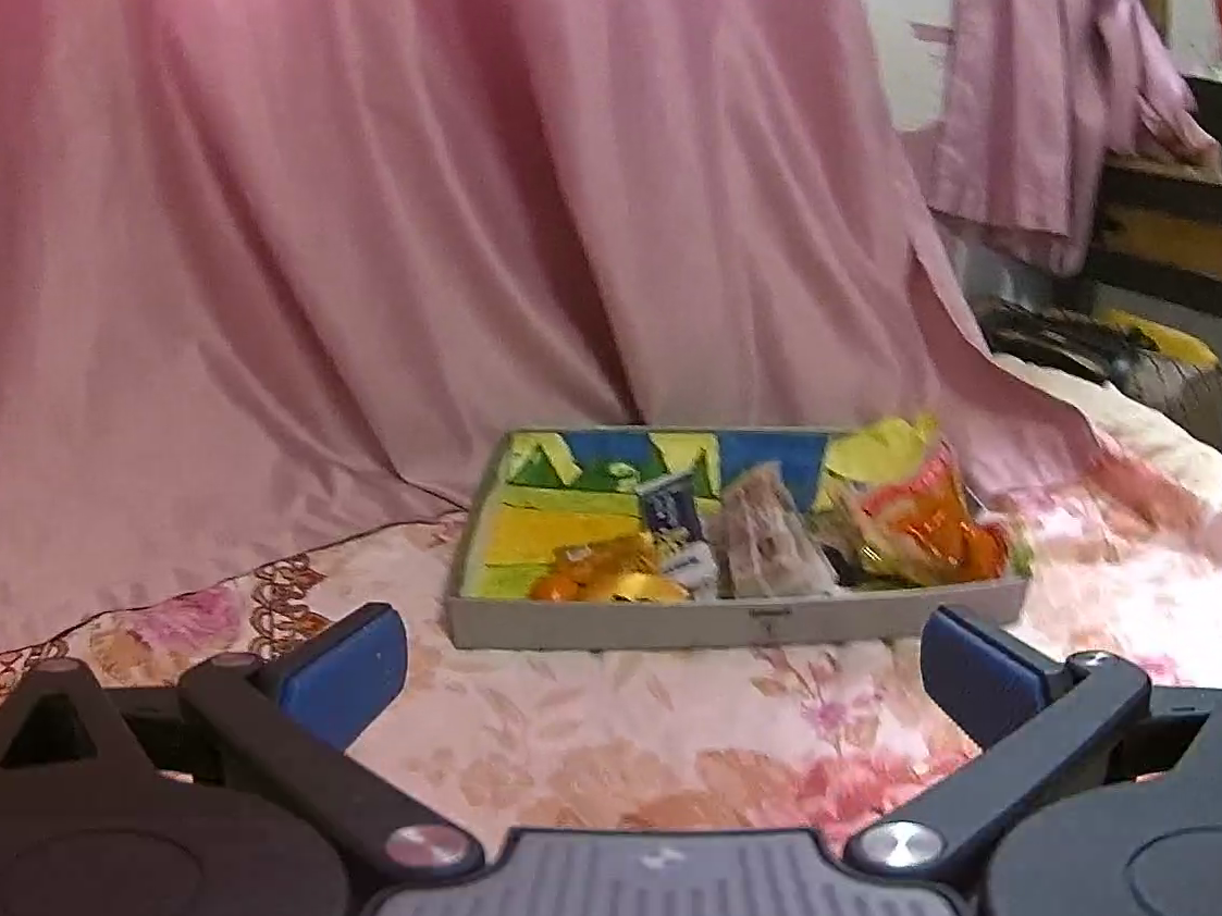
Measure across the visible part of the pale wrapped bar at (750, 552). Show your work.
Actual span ≈ 6.3 cm
Edge pixels: (715, 571), (806, 524)
Apparent span = √((806 − 715)² + (571 − 524)²) = 102 px
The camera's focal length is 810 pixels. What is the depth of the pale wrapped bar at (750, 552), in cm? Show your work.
Distance = focal length × actual span ÷ apparent span = 810 × 6.3 ÷ 102 = 50.0 cm
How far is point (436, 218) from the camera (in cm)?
59.1
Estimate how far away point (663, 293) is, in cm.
64.1
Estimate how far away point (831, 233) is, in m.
0.69
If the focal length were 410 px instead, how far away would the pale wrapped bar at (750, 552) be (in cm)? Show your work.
Distance = focal length × actual span ÷ apparent span = 410 × 6.3 ÷ 102 = 25.3 cm
